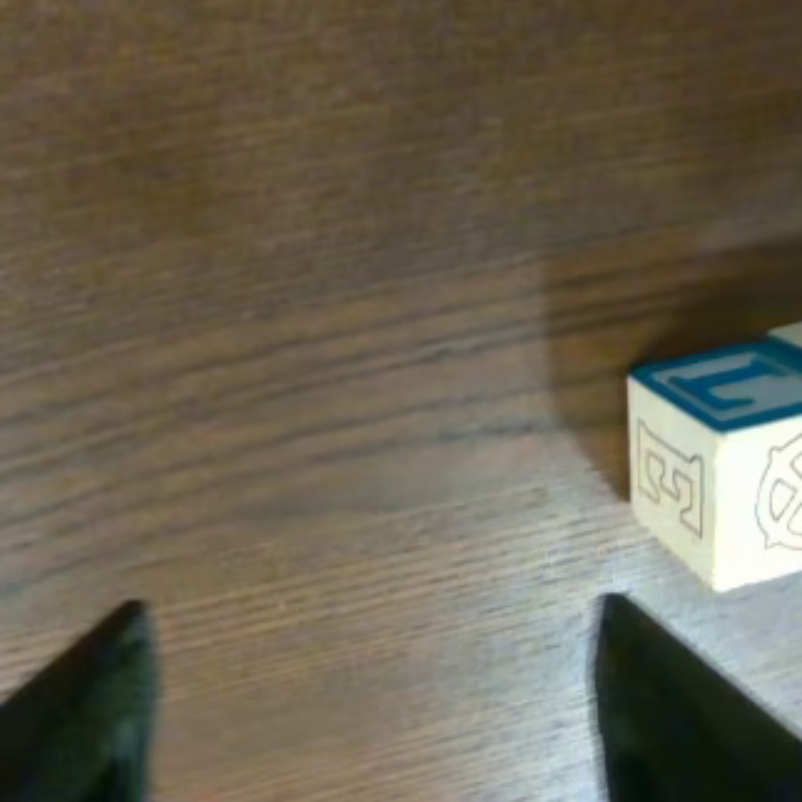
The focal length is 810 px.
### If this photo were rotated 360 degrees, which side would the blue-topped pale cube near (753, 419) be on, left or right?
right

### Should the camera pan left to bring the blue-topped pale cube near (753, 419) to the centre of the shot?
no

